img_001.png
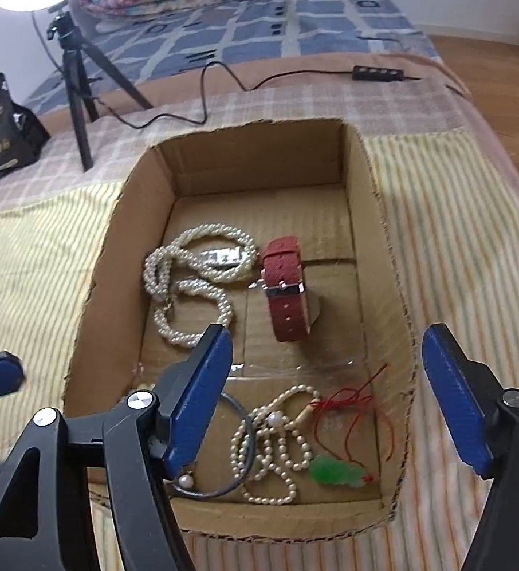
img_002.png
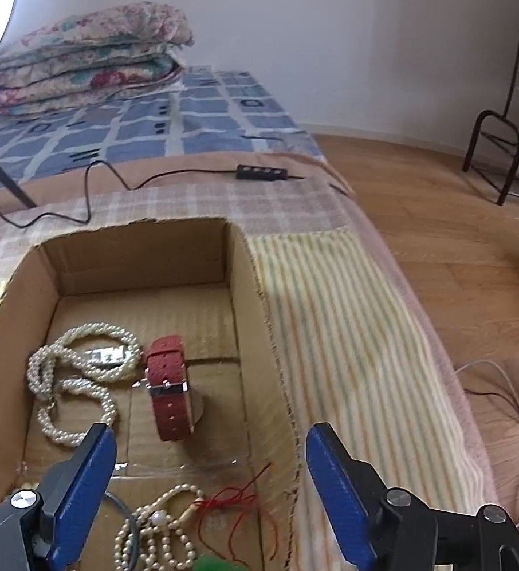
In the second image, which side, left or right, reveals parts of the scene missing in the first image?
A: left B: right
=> B
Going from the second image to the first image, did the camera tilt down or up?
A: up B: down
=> B
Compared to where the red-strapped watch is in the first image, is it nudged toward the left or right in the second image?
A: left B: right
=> A
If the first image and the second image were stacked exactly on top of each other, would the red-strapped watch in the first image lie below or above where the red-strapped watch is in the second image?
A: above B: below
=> A
